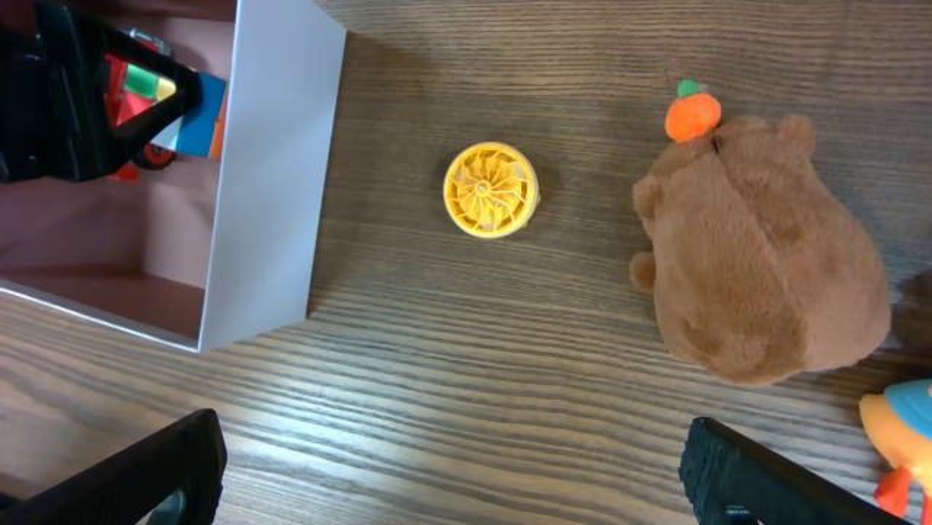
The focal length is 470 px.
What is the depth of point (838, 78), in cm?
22.9
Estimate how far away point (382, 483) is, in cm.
31.2
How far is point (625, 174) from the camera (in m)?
0.26
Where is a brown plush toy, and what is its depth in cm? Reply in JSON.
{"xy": [762, 270], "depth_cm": 16.2}
